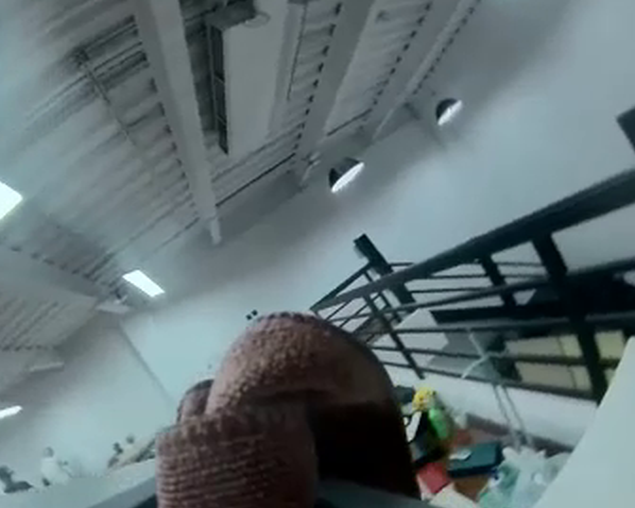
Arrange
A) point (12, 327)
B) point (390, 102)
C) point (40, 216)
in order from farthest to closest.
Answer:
point (390, 102)
point (12, 327)
point (40, 216)

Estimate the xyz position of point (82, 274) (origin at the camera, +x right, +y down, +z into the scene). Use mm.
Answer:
(-2782, 134, 2682)

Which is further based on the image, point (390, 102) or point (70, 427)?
point (390, 102)

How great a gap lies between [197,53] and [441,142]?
5819 millimetres

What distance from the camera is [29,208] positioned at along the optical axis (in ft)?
4.908

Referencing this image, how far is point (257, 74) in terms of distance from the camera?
6.755 feet

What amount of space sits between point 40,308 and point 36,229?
4.933 feet

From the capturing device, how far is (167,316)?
4.074 meters

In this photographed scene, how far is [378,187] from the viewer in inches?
222.69

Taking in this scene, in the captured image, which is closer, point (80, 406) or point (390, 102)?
point (80, 406)

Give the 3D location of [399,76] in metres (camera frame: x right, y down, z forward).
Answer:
(1.446, -2.864, 4.656)

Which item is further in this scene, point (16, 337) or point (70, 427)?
point (70, 427)

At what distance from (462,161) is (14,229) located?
7.540m

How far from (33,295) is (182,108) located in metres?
2.056

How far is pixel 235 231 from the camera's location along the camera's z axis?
4.786 m

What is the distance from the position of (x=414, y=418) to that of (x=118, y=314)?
4.411m

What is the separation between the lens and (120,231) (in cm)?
274.8

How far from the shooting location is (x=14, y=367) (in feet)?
7.117

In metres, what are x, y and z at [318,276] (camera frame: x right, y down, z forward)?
(0.023, 0.378, 4.961)

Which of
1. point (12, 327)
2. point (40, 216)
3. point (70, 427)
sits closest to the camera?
point (40, 216)

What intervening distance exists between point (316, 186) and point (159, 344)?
390.0 cm

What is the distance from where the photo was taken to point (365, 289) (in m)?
2.148

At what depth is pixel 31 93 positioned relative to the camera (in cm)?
103.2
